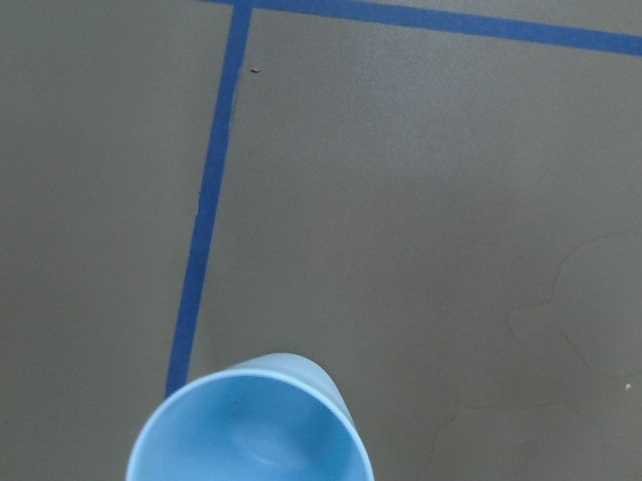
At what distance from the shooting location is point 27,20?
0.243 meters

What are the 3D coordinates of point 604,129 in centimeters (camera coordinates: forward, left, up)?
(22.8, -14.0, 5.4)

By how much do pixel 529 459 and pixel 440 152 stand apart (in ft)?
0.507

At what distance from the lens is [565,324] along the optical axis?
22.4 cm

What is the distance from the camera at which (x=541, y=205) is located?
22.7cm

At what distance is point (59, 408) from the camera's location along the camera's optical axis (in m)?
0.231

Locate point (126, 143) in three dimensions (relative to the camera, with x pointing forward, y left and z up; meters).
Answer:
(0.237, 0.100, 0.049)

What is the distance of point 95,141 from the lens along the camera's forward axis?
23.8cm

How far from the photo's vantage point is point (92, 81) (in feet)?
0.787

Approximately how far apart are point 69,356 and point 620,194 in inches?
11.21

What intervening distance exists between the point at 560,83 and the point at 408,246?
0.363ft

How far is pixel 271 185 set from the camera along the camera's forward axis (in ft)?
0.765

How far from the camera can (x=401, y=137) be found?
23.2 cm

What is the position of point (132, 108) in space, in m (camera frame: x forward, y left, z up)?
(0.238, 0.097, 0.067)

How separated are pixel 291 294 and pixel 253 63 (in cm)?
11.9

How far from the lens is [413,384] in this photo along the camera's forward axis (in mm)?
225

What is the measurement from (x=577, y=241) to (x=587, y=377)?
6.6cm

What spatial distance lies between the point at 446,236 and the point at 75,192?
189 millimetres
